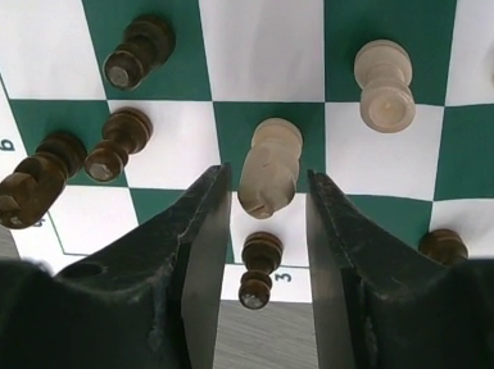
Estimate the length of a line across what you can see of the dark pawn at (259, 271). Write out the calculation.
Actual span: about 2.8 cm
Edges: (255, 308), (264, 232)
Span in pixels = sqrt((264 - 255)^2 + (308 - 232)^2) = 77 px
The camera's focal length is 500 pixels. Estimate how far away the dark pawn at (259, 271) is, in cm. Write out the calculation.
Distance from the camera = focal length * actual span / span in pixels = 500 * 2.8 / 77 = 18.2 cm
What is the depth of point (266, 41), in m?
0.15
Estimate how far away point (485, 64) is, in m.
0.15
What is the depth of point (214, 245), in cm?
11.8
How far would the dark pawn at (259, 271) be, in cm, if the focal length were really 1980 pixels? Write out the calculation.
Distance from the camera = focal length * actual span / span in pixels = 1980 * 2.8 / 77 = 72.0 cm
